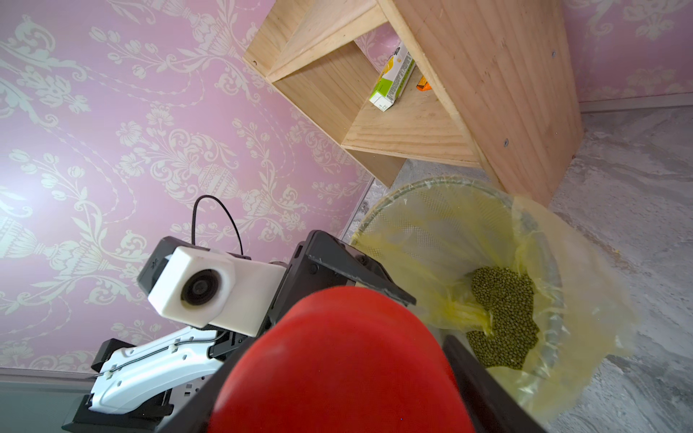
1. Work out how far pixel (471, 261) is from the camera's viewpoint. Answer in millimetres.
I'd estimate 419 millimetres.
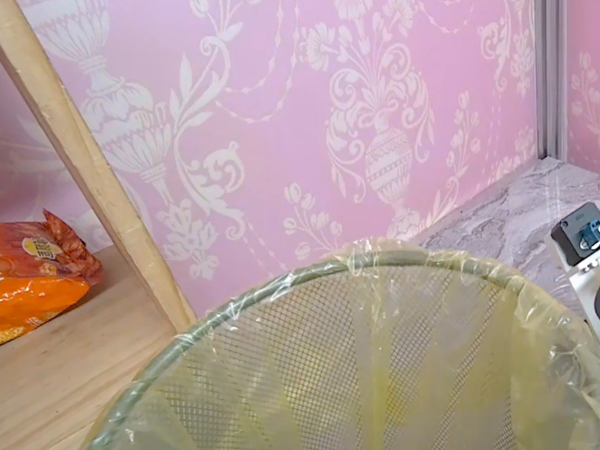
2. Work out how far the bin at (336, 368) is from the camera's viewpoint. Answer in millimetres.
I'd estimate 354 millimetres.
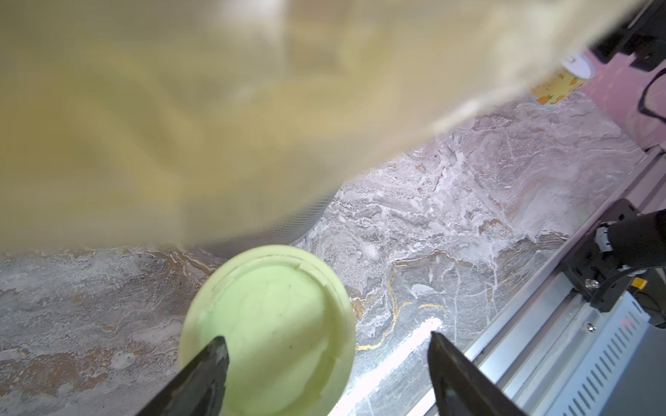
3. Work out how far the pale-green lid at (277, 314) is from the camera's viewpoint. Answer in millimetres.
I'd estimate 128 millimetres.
